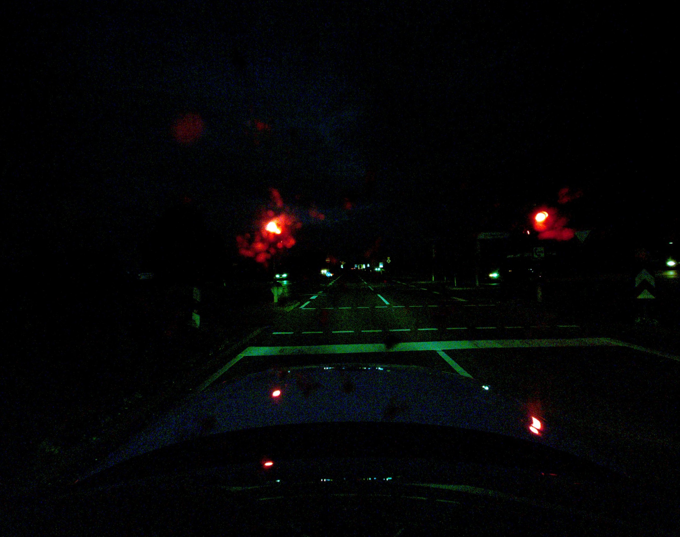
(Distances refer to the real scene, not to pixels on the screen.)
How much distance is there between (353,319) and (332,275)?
31.9 meters

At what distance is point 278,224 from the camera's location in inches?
425

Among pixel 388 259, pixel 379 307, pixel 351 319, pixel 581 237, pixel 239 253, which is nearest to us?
pixel 351 319

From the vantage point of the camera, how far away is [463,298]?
486 inches

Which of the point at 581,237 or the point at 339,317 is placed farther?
the point at 581,237

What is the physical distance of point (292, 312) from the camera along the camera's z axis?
8.92 m

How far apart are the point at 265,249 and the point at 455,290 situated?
12.0 m

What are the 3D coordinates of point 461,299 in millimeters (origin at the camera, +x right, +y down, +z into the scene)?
(5518, 1503, 12047)

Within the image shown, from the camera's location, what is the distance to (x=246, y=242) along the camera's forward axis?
3560cm

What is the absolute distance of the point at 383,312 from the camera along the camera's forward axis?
340 inches

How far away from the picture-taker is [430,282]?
975 inches

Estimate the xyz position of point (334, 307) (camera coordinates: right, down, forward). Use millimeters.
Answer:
(-385, 1567, 9900)

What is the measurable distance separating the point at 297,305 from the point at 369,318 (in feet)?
12.9

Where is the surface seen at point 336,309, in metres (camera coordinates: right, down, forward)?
(-0.30, 1.56, 9.56)

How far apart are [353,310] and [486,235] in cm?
1310

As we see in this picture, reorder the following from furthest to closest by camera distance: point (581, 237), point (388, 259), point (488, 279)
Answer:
point (388, 259) → point (488, 279) → point (581, 237)

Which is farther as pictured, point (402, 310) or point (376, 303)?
point (376, 303)

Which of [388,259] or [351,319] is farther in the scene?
[388,259]

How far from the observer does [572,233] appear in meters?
10.4

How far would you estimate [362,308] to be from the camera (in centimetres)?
970

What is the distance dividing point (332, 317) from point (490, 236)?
14.8 m

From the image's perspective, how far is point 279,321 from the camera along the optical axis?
7.45m

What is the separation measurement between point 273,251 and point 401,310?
5.79 meters
